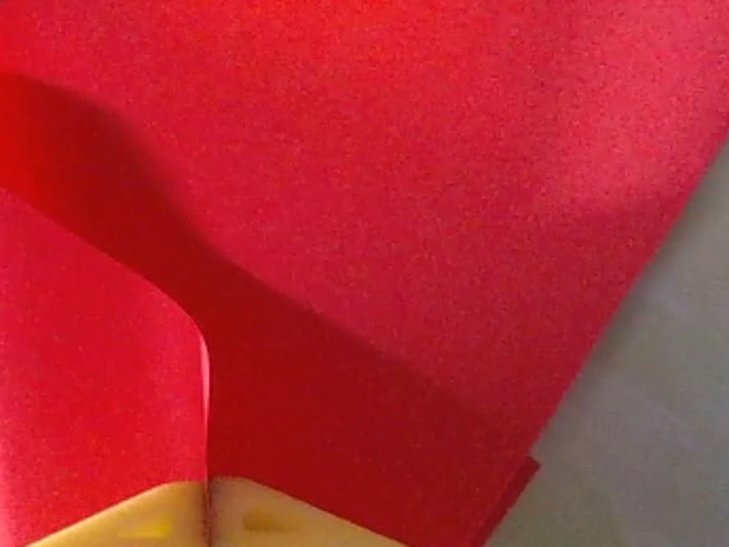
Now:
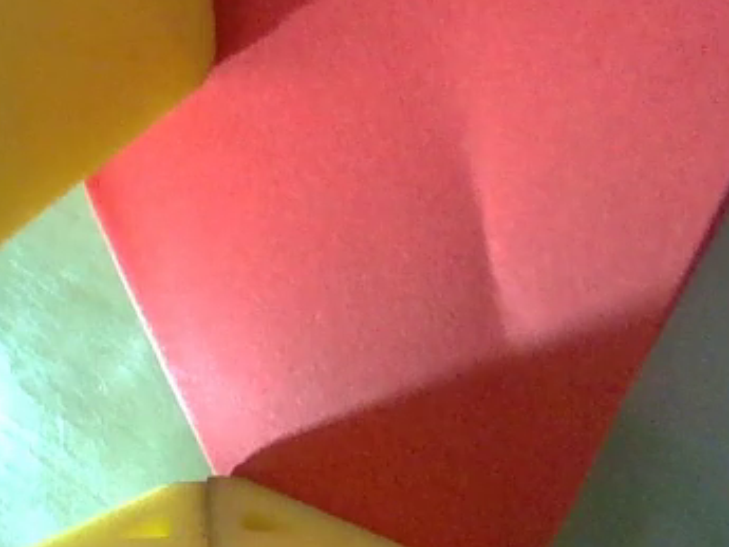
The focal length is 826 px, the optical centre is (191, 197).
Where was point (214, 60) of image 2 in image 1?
moved
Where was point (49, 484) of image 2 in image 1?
out of view
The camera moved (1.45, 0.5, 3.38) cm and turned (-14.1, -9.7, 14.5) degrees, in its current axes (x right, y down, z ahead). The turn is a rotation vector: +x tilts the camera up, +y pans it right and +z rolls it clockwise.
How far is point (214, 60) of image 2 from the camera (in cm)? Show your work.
In image 1: it moved, so can't triangulate
Estimated depth ≈ 8.0 cm
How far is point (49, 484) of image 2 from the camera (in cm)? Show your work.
In image 1: out of view, so can't triangulate
Estimated depth ≈ 11.5 cm
